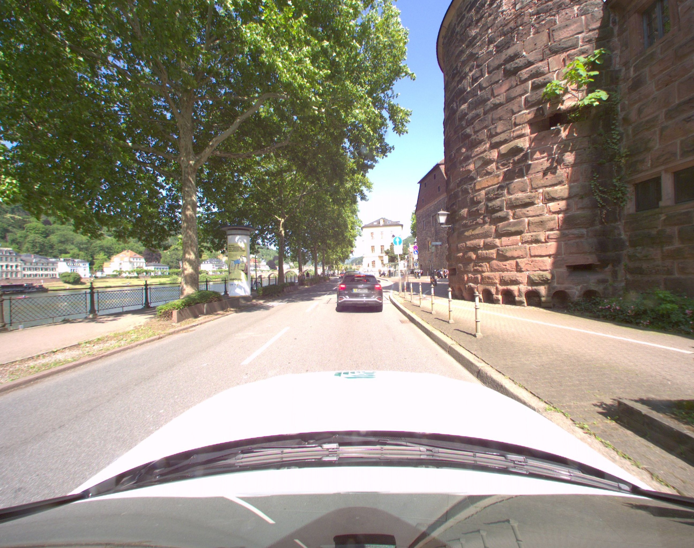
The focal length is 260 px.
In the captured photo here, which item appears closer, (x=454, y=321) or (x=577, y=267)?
(x=454, y=321)

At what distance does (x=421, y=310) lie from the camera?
9.03 m

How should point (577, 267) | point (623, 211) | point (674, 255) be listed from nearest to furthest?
point (674, 255)
point (623, 211)
point (577, 267)

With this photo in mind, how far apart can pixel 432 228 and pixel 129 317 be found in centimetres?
4864

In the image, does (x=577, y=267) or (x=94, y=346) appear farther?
(x=577, y=267)

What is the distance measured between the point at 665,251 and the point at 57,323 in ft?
58.6

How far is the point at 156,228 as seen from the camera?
15.1 m

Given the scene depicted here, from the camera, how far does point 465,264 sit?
33.8ft

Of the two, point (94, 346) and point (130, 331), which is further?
point (130, 331)

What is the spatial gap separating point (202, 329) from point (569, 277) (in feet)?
37.3

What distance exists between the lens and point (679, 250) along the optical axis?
20.0 ft

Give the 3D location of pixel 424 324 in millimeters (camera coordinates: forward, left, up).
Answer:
(6826, -1913, -1354)

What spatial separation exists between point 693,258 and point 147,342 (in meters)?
13.2

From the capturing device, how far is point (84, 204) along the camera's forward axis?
11304mm

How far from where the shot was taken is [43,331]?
7428mm

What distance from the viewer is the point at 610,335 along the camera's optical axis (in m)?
4.69

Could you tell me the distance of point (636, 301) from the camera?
5.91 m

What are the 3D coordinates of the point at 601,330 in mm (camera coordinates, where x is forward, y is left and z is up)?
(5157, -4964, -1137)

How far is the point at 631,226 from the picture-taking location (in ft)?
23.4

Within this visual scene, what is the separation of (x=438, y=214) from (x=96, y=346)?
38.3 ft

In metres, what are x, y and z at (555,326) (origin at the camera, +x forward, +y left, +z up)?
(5.63, -4.42, -1.15)

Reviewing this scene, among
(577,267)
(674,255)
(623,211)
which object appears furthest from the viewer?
(577,267)

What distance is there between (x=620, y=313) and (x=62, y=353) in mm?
12880
